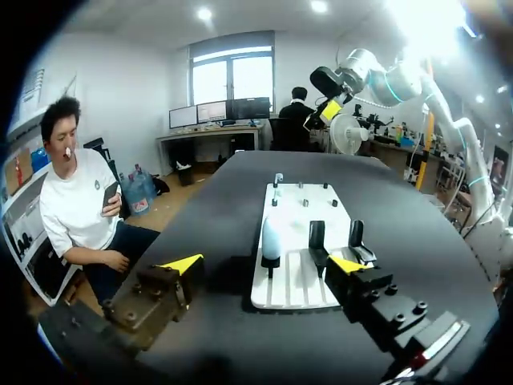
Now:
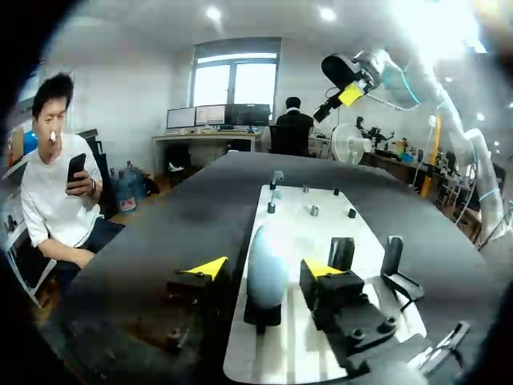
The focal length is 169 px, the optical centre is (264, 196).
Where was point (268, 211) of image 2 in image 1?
[272, 204]
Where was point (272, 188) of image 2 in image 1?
[274, 186]
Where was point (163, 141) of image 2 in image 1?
[167, 141]
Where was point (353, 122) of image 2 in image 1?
[351, 110]
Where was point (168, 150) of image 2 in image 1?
[173, 148]
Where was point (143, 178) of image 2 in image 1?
[153, 179]
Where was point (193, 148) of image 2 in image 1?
[198, 145]
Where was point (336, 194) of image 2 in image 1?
[325, 187]
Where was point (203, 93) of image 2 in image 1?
[203, 90]
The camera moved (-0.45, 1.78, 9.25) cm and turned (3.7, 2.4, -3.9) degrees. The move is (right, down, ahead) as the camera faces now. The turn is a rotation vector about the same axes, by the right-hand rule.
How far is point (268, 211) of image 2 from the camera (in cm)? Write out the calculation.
Match in image 1: (272, 204)
Lens distortion: small
With the camera's turn undone = (272, 204) rotated by (-3.7, -2.4, 3.9) degrees = (264, 215)
Disparity in x = 264 - 268 = -4 px, too small to triangulate
Estimated depth ~ 22.6 cm
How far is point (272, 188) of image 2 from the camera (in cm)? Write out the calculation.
Match in image 1: (274, 186)
Lens distortion: small
With the camera's turn undone = (274, 186) rotated by (-3.7, -2.4, 3.9) degrees = (267, 197)
Disparity in y = 197 - 188 = 9 px, too small to triangulate
Estimated depth ~ 30.1 cm
